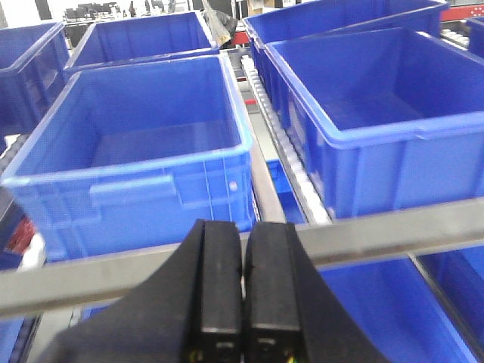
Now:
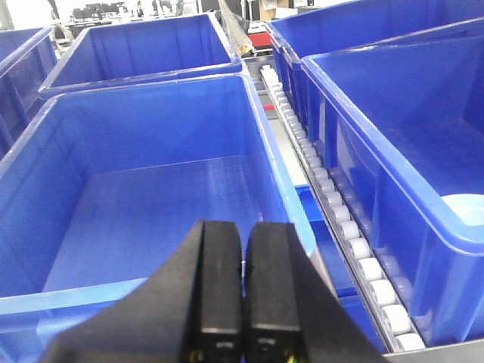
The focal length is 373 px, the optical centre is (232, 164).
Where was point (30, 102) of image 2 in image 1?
[49, 83]
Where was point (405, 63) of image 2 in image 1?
[345, 49]
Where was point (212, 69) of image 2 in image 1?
[197, 52]
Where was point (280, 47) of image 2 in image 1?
[252, 37]
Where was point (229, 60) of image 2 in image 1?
[210, 46]
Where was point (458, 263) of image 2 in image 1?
[338, 158]
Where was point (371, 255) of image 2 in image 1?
[308, 180]
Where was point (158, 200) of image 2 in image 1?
[156, 151]
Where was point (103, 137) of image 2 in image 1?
[114, 104]
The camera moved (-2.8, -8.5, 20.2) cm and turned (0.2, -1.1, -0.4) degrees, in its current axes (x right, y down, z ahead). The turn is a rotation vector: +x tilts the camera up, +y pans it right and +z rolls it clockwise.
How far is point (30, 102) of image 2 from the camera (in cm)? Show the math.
Same point in image 1: (49, 83)
Lens distortion: small
Corrected for the turn = (49, 83) rotated by (-0.2, 1.1, 0.4) degrees = (58, 84)
Shift in x = 58 - 30 = 28 px
Pixels from centre = 58 - 232 = -174 px
Depth = (focal length * move right - pixels from centre * move ahead) / shift = (373 * (-2.8) - (-174) * 20.2) / 28 = (-1044.4 - (-3514.8)) / 28 = 2470.4 / 28 = 88.2 cm
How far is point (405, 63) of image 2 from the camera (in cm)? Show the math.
Same point in image 1: (345, 49)
Lens distortion: small
Corrected for the turn = (345, 49) rotated by (-0.2, 1.1, 0.4) degrees = (354, 51)
Shift in x = 354 - 405 = -51 px
Pixels from centre = 354 - 232 = 122 px
Depth = (focal length * move right - pixels from centre * move ahead) / shift = (373 * (-2.8) - 122 * 20.2) / (-51) = (-1044.4 - 2464.4) / (-51) = -3508.8 / (-51) = 68.8 cm
